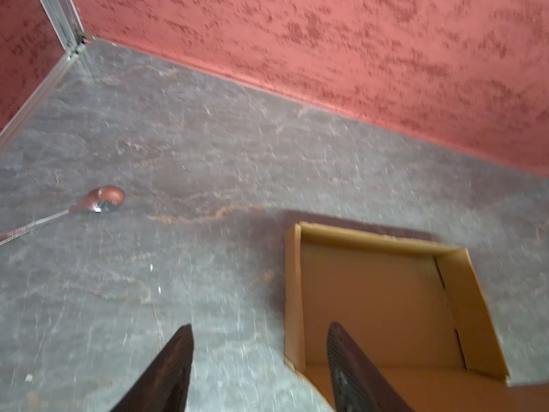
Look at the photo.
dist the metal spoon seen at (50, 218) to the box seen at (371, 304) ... 0.455m.
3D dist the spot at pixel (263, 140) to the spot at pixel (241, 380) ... 0.343m.
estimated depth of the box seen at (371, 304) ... 0.357m.
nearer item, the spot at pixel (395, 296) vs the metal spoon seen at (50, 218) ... The metal spoon seen at (50, 218).
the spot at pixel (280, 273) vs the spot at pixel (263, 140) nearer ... The spot at pixel (280, 273).
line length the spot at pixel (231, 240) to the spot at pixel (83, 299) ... 0.187m.
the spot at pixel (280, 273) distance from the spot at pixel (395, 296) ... 0.187m.
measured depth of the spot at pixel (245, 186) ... 0.380m.
